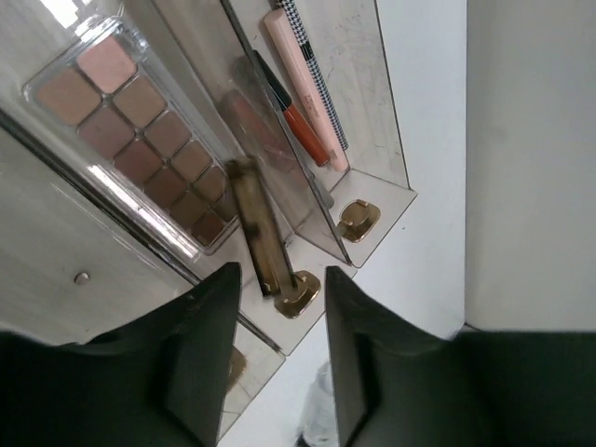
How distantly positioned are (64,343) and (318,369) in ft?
1.024

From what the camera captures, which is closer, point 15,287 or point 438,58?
point 15,287

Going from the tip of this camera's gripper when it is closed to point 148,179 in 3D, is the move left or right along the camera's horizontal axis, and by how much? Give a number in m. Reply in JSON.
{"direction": "left", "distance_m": 0.072}

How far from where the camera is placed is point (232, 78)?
0.661 ft

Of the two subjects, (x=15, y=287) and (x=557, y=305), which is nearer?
(x=15, y=287)

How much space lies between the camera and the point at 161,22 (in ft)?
0.543

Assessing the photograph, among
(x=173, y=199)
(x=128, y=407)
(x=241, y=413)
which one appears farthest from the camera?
(x=241, y=413)

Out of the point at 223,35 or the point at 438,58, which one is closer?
the point at 223,35

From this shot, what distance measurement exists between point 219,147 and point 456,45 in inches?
11.39

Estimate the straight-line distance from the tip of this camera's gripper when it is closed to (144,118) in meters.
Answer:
0.102

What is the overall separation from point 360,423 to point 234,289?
0.250 feet

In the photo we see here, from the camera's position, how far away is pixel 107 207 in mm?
184

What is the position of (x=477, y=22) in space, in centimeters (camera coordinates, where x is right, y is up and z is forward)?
(18.9, 21.3, 37.2)

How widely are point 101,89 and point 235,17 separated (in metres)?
0.071

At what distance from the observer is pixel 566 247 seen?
541 mm

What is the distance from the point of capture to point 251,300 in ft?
0.918

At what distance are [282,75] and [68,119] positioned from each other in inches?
4.90

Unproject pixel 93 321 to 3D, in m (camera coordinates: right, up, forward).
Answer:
(-0.114, -0.053, 0.206)

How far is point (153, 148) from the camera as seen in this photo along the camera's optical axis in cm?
18.7

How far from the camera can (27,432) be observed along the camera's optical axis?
0.124 feet

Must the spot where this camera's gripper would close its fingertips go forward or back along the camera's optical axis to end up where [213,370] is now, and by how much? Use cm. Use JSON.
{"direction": "back", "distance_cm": 4.7}

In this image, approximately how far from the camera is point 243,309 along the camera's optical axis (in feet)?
0.896

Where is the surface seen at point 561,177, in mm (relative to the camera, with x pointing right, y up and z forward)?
(335, 65, 452)

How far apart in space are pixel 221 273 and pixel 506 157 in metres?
0.485

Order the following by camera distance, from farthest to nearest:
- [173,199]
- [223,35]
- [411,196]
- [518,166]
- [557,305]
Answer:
[557,305]
[518,166]
[411,196]
[173,199]
[223,35]

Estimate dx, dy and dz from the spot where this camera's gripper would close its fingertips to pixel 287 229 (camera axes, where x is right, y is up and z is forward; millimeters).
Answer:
(0, 17, 141)

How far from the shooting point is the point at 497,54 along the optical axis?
1.264 feet
